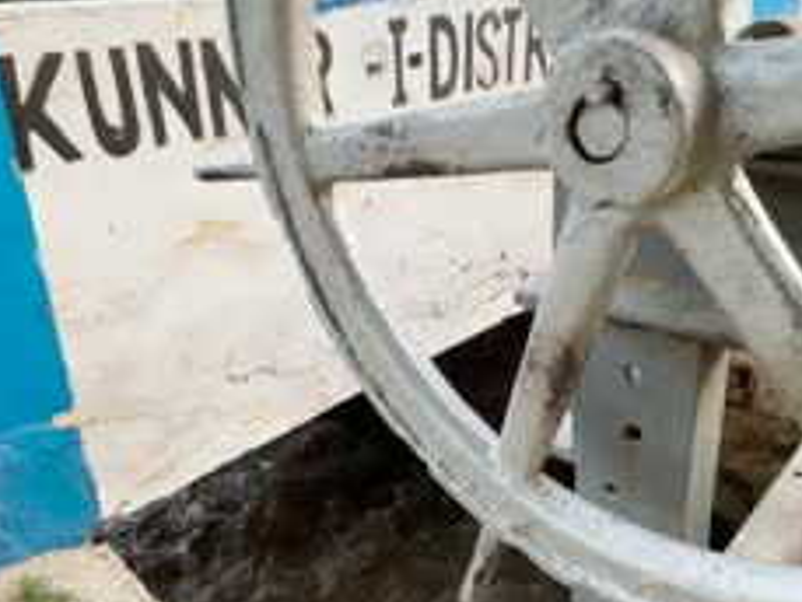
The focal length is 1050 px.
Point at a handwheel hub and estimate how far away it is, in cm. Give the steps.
Location: (625, 117)
Edge pixels: (611, 204), (635, 33)
Size in pixels = sqrt((635 - 611)**2 + (204 - 33)**2) = 173 px
True size ~ 9.2 cm
Distance from the camera = focal length * true size / size in pixels = 1050 * 9.2 / 173 = 55.8 cm
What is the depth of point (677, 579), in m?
0.606
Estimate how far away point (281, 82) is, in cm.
71.5
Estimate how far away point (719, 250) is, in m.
0.568
